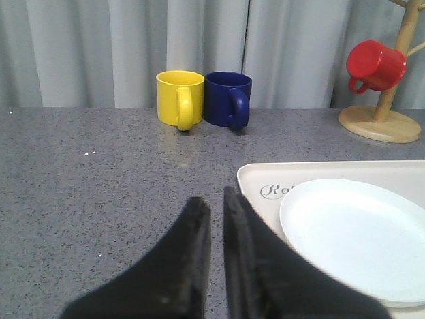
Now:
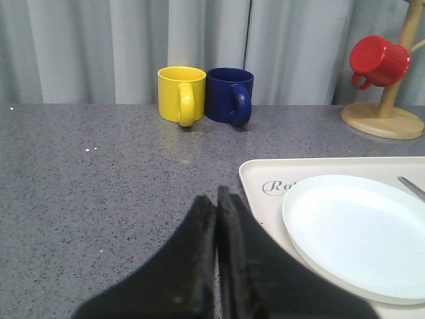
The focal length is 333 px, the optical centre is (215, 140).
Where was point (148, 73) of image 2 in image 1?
[147, 77]
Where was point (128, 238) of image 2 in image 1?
[127, 242]
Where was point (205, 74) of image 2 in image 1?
[203, 78]
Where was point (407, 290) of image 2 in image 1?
[403, 294]
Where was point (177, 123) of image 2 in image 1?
[176, 127]
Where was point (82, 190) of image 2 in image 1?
[81, 194]
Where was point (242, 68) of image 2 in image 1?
[240, 72]
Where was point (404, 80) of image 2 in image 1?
[400, 84]
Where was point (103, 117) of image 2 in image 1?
[102, 121]
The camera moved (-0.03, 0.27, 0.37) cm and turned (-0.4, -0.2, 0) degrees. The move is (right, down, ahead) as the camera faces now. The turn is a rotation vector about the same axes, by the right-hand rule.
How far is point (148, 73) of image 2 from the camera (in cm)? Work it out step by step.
In image 1: (147, 77)
Lens distortion: small
Without the rotation = (147, 77) rotated by (0.4, 0.2, 0) degrees = (148, 75)
Shift in y = 75 - 73 = 2 px, too small to triangulate
Depth: about 67.0 cm
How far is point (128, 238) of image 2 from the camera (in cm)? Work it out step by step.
In image 1: (127, 242)
Lens distortion: small
Without the rotation = (127, 242) rotated by (0.4, 0.2, 0) degrees = (128, 239)
Shift in y = 239 - 238 = 1 px, too small to triangulate
Depth: about 35.4 cm
